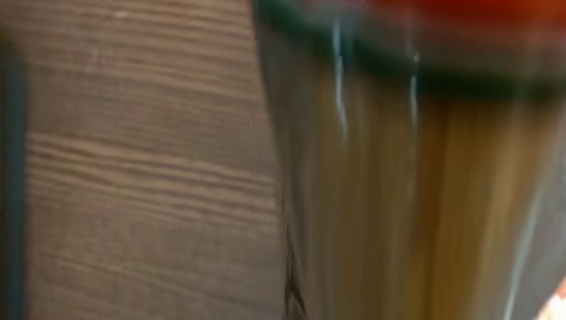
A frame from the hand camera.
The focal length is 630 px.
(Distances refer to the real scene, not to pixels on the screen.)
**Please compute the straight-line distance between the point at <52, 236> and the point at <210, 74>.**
About 0.136 m, straight-line.

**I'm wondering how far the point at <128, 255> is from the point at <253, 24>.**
Estimated: 0.154 m.

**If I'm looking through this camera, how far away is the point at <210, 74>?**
Close to 0.377 m.

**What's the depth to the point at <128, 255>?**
Close to 0.383 m.

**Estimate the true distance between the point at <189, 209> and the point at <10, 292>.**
It comes to 0.118 m.

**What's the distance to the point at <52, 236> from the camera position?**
The depth is 0.396 m.

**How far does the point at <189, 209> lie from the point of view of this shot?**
That's 0.375 m.

